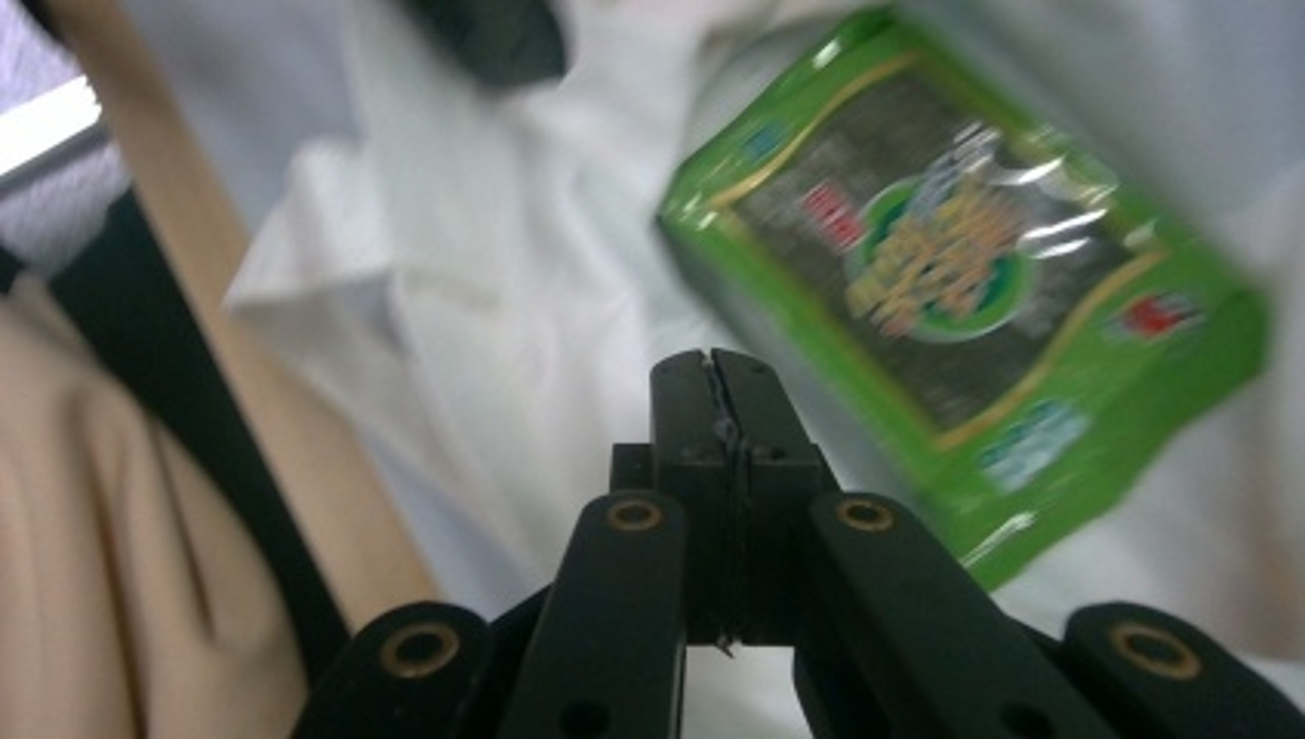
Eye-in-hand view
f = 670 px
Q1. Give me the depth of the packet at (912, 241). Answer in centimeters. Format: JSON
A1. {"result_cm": 18.8}

